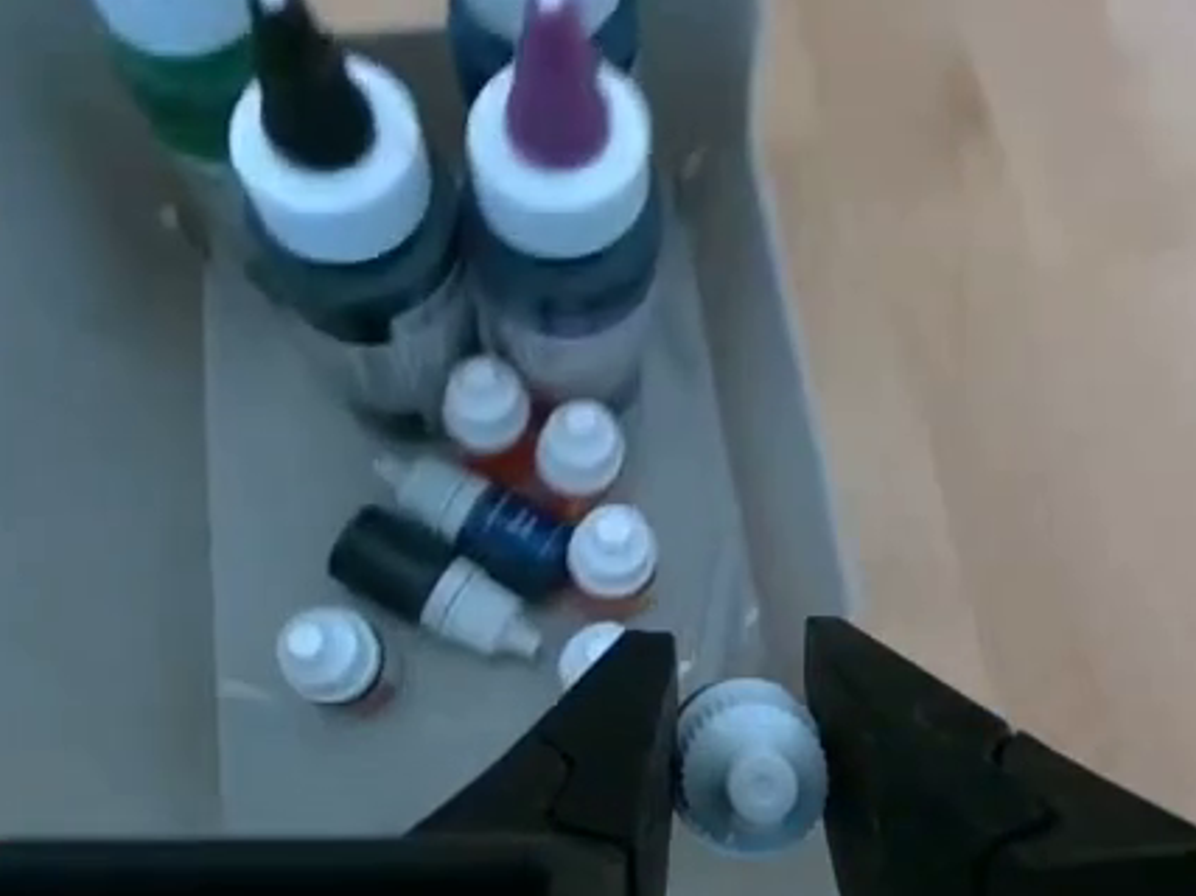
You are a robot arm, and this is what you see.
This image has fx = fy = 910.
How long is the small bottle at 396,564 at its longest point? [cm]
4.7cm.
is the white cap at 581,449 thinner than 3cm across
Return a boolean.
True
Not the length, the width: how wide is the small bottle at 396,564? [cm]
1.6cm.
